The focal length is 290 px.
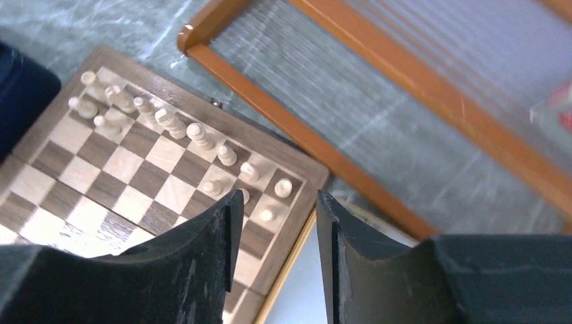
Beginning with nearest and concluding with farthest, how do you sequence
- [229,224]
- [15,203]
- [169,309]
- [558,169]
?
[169,309] → [229,224] → [558,169] → [15,203]

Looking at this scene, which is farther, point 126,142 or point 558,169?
point 126,142

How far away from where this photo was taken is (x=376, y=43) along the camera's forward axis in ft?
0.631

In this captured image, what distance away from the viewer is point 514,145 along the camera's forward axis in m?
0.189

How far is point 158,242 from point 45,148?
11.73 inches

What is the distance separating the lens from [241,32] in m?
0.356

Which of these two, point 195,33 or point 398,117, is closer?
point 195,33

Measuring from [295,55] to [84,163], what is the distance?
25.9 cm

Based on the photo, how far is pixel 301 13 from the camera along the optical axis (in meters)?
0.368

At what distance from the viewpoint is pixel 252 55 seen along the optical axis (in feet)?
1.160

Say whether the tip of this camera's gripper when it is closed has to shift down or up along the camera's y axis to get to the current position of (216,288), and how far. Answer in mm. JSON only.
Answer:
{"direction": "down", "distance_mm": 24}

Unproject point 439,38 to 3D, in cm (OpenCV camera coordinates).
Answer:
(10.4, -8.6, 20.4)

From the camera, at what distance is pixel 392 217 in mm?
310

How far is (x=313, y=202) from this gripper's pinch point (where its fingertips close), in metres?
0.159

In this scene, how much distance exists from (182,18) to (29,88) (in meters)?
0.177

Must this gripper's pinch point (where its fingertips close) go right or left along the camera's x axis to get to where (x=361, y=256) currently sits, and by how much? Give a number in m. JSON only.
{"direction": "right", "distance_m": 0.021}

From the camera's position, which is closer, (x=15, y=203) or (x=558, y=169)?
(x=558, y=169)

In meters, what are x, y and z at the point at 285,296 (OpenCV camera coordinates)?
(-0.006, 0.141, 0.303)

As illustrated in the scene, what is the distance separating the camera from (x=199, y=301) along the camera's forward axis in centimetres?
7.8

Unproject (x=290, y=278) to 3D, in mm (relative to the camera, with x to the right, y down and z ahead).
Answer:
(-1, 124, 307)

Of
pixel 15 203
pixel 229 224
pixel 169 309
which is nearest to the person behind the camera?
pixel 169 309

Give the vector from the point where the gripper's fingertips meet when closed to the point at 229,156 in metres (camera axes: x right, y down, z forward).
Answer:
(-0.053, -0.023, 0.128)

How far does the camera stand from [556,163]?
0.192m

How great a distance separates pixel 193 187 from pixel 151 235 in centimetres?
6.1

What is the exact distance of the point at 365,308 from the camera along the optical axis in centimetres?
6.2

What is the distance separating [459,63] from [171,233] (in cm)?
20.9
